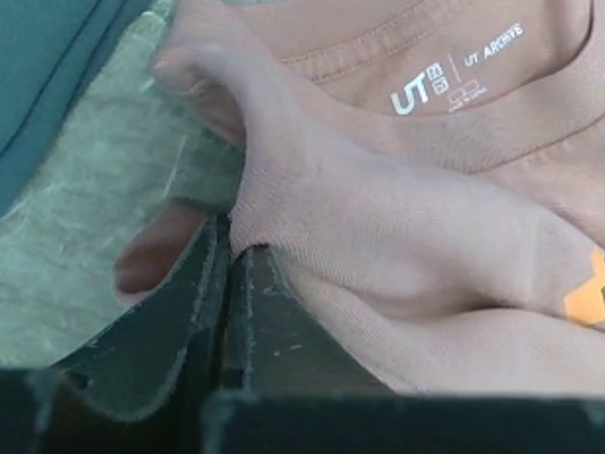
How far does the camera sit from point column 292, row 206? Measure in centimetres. around 18.6 cm
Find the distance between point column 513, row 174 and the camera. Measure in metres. around 0.261 m
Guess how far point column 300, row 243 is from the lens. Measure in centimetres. around 18.9 cm
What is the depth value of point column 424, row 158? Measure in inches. around 9.9 in
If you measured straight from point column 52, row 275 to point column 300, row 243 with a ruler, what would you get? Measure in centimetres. around 9.1 cm
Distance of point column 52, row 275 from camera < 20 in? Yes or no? yes
